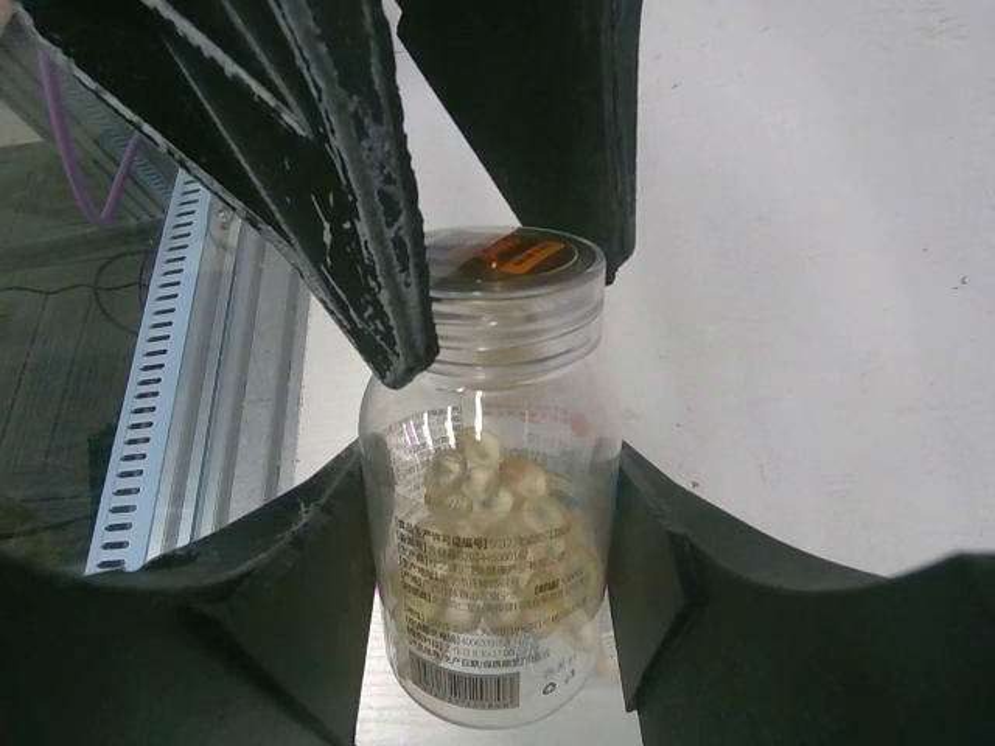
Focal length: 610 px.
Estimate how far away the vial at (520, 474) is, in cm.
11.6
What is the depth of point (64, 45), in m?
0.086
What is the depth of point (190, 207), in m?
0.472
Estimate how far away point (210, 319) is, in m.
0.424
